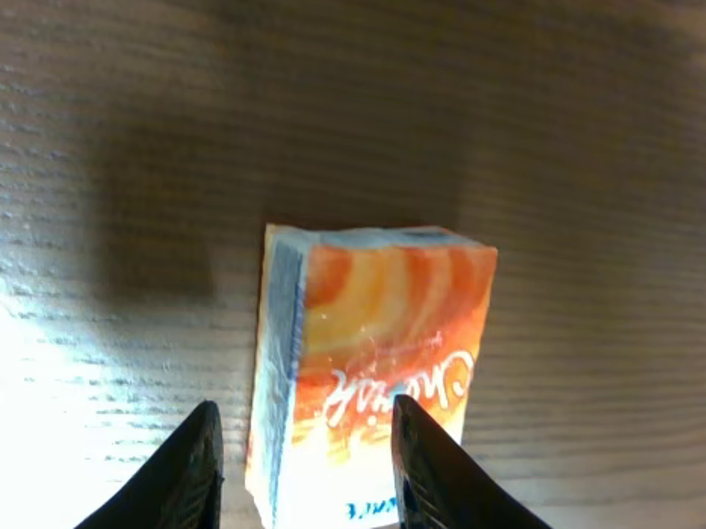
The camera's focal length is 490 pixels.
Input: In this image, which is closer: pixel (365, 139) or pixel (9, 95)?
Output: pixel (9, 95)
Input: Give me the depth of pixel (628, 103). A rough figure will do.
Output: about 16cm
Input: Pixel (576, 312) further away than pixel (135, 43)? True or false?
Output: true
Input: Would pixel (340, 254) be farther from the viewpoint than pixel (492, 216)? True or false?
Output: false
